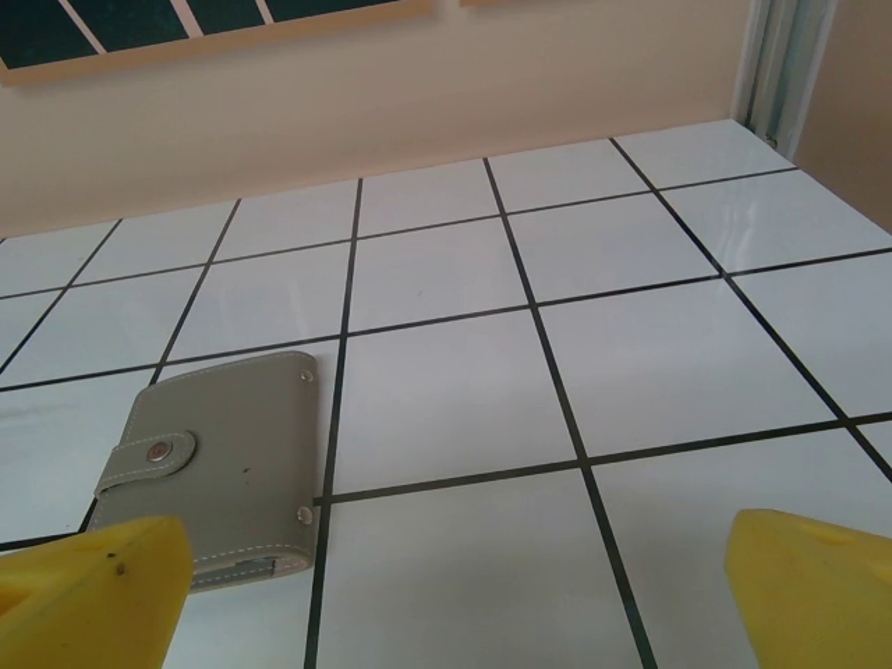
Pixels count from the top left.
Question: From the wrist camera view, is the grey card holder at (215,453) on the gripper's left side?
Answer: yes

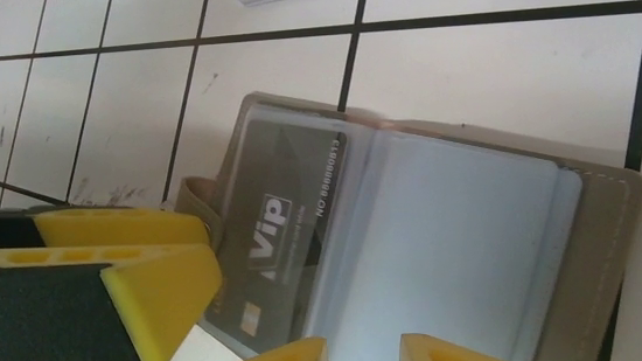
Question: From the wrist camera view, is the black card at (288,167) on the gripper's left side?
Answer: yes

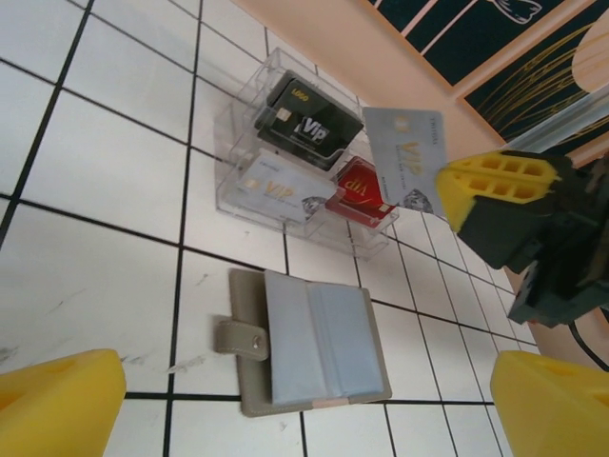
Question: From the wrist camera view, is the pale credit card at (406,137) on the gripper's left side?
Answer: no

